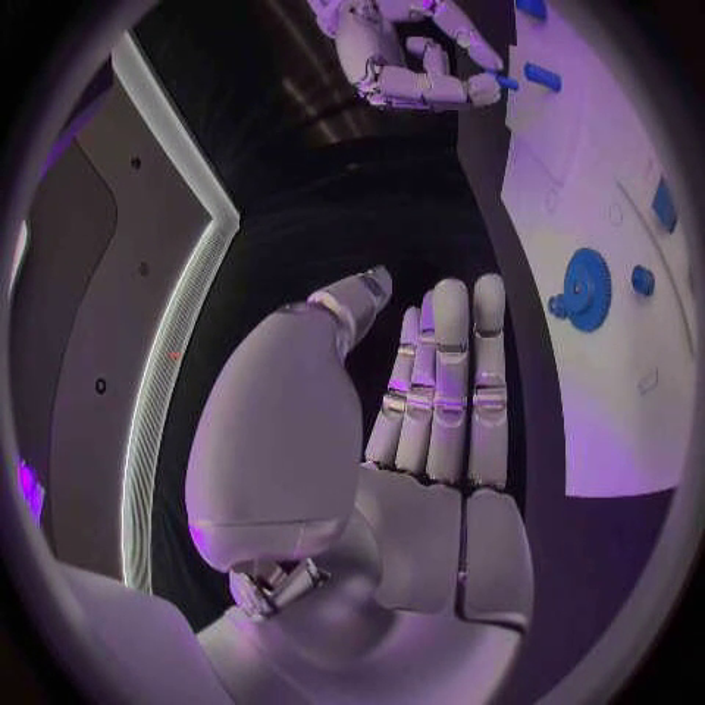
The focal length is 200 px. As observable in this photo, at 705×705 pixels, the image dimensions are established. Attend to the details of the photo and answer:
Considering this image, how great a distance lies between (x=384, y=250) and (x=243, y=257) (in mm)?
968

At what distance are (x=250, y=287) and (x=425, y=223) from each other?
893 millimetres

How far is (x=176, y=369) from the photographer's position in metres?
1.007

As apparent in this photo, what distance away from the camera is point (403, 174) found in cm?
73.6

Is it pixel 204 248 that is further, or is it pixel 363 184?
pixel 204 248

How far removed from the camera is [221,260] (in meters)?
1.251

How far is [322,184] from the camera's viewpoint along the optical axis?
0.987m

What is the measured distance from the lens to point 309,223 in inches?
36.20

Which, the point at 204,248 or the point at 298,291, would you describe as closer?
the point at 298,291

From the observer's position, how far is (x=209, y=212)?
1171 mm

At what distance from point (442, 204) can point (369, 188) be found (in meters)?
0.358

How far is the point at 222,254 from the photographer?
4.125ft

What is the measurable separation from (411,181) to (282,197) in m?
0.906

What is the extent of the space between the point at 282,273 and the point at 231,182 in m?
1.016

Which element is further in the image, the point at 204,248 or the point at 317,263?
the point at 204,248

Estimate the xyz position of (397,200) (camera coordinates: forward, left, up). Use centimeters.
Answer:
(71.3, -17.1, 50.1)

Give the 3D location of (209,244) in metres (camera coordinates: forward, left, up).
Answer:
(1.177, 1.104, 0.660)

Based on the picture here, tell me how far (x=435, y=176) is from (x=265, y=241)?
0.964 meters

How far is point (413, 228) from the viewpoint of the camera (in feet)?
2.127

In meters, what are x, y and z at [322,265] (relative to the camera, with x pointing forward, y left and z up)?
(0.788, 0.137, 0.294)

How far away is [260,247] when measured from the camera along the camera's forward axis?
1056mm
